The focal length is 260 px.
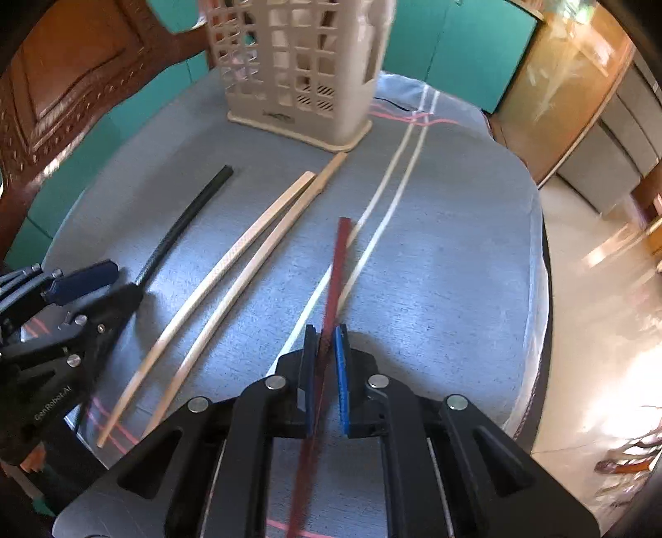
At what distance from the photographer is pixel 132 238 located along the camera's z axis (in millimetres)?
147

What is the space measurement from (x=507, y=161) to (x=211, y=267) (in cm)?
24.3

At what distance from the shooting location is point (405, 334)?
12.9 cm

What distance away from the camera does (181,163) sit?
0.177 m

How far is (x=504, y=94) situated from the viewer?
2.859 feet

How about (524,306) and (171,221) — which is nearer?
(524,306)

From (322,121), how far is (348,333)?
14.9 centimetres

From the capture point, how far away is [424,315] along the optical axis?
13.3cm

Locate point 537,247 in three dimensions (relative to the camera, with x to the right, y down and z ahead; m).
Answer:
(0.164, -0.016, 0.148)

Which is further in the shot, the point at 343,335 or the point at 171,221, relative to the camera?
the point at 171,221

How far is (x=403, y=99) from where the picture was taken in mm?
218

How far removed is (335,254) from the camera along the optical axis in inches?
5.82

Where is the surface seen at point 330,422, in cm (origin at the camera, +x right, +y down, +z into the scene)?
(0.2, 7.6, 11.0)

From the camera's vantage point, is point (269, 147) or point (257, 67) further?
point (269, 147)

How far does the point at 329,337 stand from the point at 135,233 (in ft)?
0.515

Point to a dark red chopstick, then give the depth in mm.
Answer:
(337, 265), 145 mm

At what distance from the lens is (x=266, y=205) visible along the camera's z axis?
162mm

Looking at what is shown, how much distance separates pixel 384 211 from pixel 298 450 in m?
0.150
